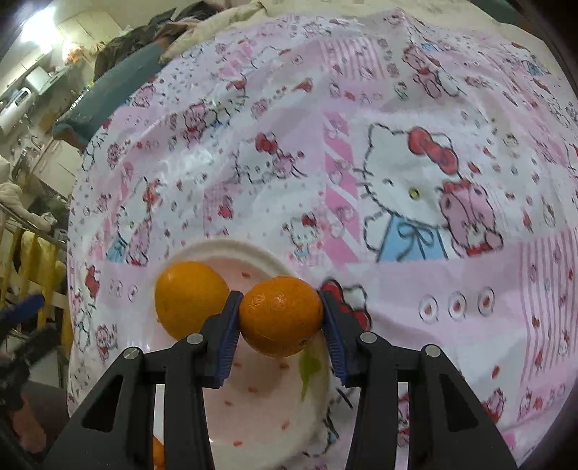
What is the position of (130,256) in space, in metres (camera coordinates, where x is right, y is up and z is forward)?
(-0.184, -0.019, 0.229)

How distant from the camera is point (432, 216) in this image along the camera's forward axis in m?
0.132

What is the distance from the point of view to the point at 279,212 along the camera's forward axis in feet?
0.618

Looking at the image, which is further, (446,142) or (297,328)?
(446,142)

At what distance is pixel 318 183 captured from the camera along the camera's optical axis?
18.6 centimetres

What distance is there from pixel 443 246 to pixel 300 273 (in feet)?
0.346

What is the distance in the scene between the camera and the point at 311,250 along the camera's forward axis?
0.536 ft

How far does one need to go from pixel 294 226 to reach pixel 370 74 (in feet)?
0.690

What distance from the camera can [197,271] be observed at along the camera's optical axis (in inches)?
5.79

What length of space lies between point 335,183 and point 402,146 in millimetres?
72

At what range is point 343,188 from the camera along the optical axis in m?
0.175

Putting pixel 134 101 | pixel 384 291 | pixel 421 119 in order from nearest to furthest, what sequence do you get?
pixel 384 291 < pixel 421 119 < pixel 134 101

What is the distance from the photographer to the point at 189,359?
0.212 feet

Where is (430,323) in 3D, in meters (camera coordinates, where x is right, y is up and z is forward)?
(0.093, -0.051, 0.109)

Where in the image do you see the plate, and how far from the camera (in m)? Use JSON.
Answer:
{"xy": [253, 416], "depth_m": 0.129}

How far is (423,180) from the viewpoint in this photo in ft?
0.474

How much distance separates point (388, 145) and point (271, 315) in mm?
172

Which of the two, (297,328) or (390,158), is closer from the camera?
(297,328)
